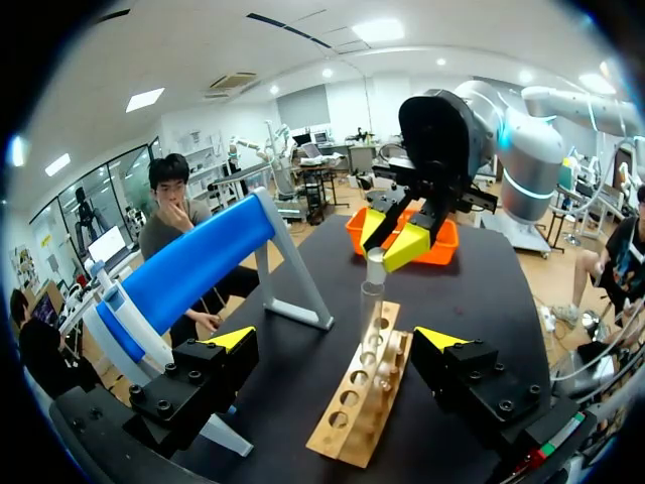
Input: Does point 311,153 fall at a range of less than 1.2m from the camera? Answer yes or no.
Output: no
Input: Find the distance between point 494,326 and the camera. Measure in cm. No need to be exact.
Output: ~32cm
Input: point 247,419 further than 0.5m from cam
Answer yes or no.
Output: no
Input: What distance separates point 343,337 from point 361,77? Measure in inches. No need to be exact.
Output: ~225in
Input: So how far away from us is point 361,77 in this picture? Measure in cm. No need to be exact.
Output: ~390cm
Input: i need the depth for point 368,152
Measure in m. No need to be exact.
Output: ~3.60m
